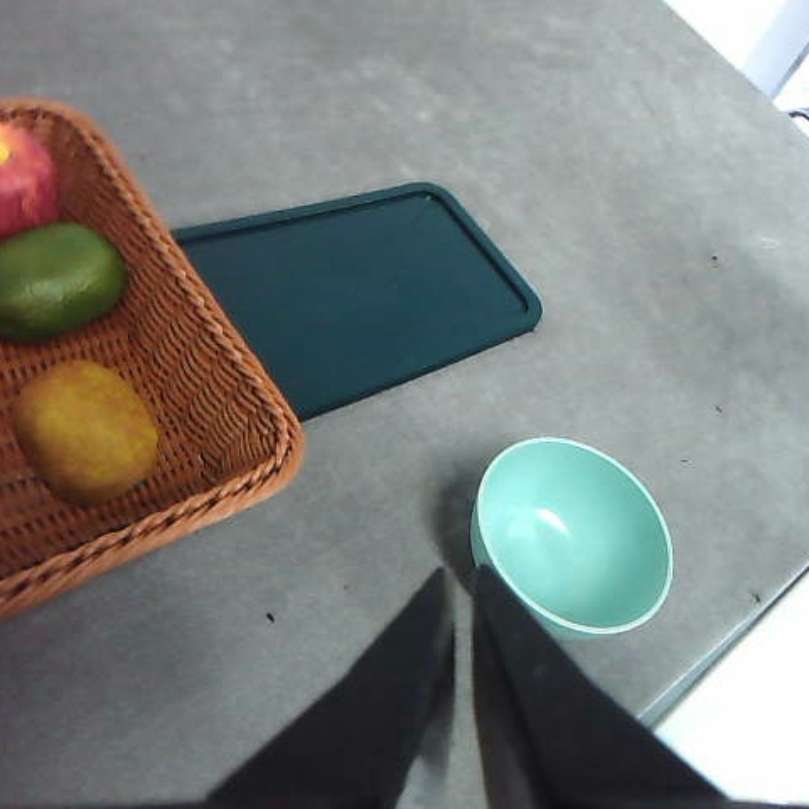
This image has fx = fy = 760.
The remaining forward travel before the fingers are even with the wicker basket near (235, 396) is 27 cm.
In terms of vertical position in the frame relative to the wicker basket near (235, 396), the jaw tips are further down.
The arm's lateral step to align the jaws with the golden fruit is 18 cm left.
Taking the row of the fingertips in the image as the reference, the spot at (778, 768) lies below it.
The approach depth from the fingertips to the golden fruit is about 22 cm.
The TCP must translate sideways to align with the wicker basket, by 12 cm left.
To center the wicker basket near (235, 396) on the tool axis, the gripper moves 12 cm left and 7 cm down.
